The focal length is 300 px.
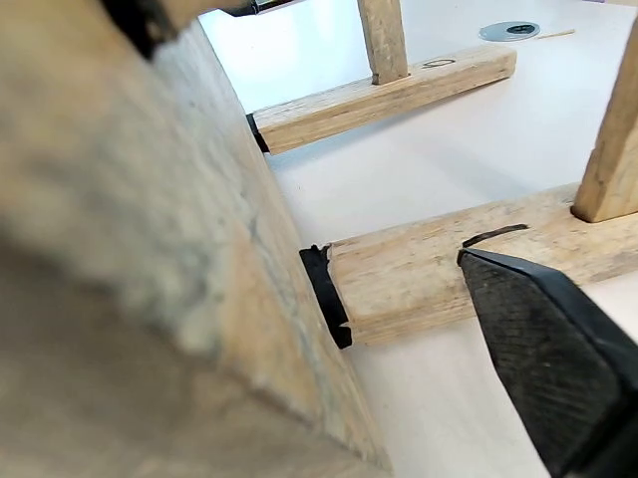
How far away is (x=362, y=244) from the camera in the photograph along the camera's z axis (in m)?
0.116

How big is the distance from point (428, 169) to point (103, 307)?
0.189m

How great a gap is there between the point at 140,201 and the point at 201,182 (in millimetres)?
17

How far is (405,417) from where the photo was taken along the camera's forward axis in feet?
0.334

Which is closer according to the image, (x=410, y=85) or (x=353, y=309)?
(x=353, y=309)

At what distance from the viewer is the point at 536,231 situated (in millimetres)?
108

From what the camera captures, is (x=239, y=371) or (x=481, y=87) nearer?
(x=239, y=371)

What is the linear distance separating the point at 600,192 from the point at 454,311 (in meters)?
0.061

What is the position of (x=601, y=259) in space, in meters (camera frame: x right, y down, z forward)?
(0.092, 0.003, 0.100)

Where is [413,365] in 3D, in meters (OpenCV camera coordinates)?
(0.032, 0.042, 0.110)

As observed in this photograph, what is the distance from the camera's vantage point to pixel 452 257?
106 mm

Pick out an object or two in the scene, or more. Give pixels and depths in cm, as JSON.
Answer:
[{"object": "crossbar", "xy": [439, 270], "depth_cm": 10.4}]

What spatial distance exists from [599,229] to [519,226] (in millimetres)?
24

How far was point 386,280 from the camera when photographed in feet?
0.343

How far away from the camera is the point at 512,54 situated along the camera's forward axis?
241 millimetres

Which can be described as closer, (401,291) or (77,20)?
(77,20)

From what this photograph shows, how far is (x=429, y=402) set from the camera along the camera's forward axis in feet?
0.337

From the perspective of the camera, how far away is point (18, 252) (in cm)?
3.2
